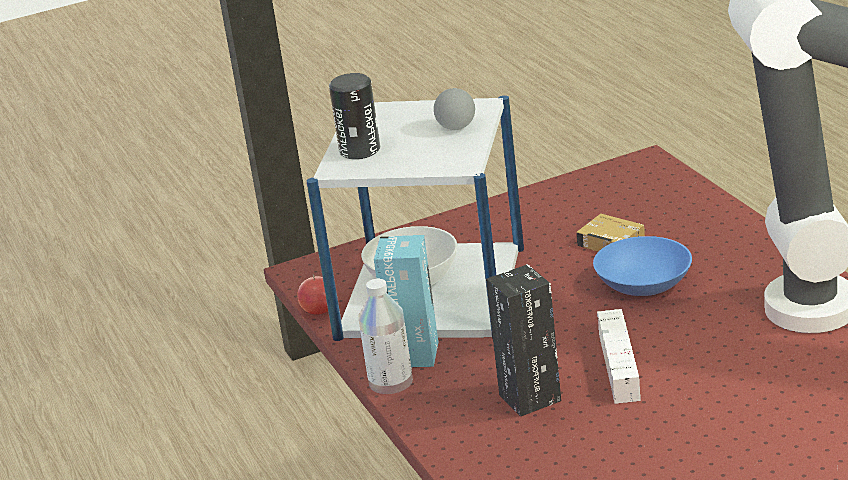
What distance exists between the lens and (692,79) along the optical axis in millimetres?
5505

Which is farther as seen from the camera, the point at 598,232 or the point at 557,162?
the point at 557,162

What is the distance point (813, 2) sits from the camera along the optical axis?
2.327 meters

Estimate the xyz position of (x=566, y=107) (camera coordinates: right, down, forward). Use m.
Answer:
(0.465, -0.432, 5.428)

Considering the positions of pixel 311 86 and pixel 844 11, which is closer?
pixel 844 11

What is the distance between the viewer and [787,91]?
238.0cm

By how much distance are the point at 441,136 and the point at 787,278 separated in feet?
1.912

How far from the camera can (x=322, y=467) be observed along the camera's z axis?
151.61 inches

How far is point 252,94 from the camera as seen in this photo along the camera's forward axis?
3.916 meters

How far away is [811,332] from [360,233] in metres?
2.420

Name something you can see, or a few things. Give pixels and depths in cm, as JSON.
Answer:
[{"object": "bowl", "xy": [642, 265], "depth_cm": 277.4}]

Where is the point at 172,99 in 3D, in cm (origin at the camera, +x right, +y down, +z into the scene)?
(-88.7, -49.6, 587.1)

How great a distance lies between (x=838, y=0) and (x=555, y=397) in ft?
12.727

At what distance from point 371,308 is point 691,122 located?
2.923 m

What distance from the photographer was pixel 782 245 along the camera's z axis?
2.508 metres

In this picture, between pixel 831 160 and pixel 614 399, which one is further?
pixel 831 160

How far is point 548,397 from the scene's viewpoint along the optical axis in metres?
2.456

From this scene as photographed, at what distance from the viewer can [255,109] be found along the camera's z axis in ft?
12.910
